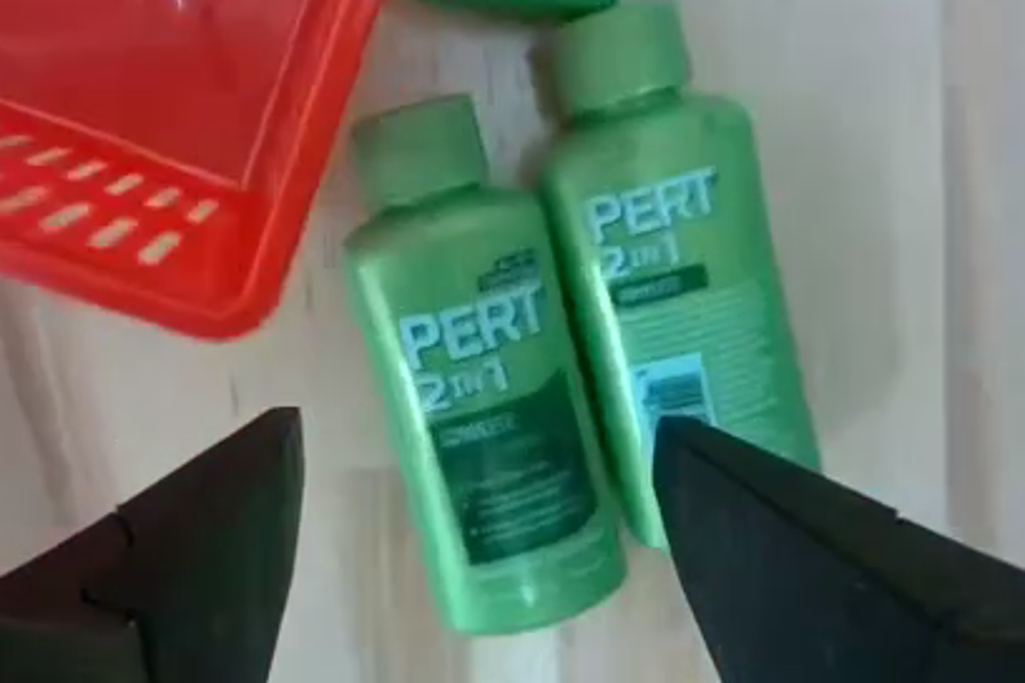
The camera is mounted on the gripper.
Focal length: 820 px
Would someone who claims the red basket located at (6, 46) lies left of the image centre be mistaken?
no
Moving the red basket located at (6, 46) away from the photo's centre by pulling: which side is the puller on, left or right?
left
